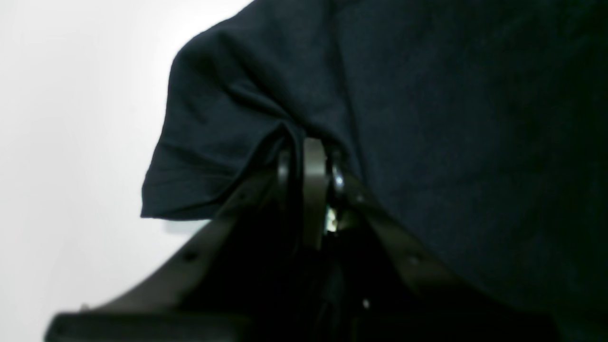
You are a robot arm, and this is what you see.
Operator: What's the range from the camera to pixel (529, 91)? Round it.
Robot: 13 cm.
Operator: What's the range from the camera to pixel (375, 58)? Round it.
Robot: 13 cm.
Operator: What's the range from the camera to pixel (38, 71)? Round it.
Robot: 13 cm.
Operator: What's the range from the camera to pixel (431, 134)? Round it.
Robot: 13 cm.
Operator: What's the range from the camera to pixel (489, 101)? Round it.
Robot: 13 cm.
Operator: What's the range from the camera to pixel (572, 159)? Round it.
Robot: 13 cm.
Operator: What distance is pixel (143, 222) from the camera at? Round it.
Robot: 12 cm.
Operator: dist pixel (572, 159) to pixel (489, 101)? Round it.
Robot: 5 cm.
